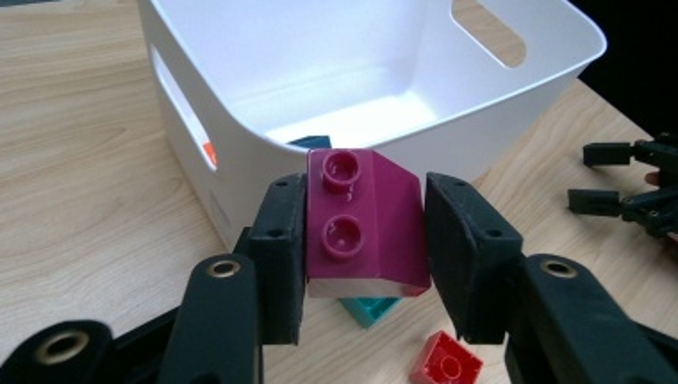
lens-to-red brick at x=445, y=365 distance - 0.243 m
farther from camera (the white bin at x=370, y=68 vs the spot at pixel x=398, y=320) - the white bin at x=370, y=68
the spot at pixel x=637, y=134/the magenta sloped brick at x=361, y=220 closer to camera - the magenta sloped brick at x=361, y=220
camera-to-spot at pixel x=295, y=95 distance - 0.349 m
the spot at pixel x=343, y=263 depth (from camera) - 0.088 m
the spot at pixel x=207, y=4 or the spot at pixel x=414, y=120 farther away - the spot at pixel x=414, y=120
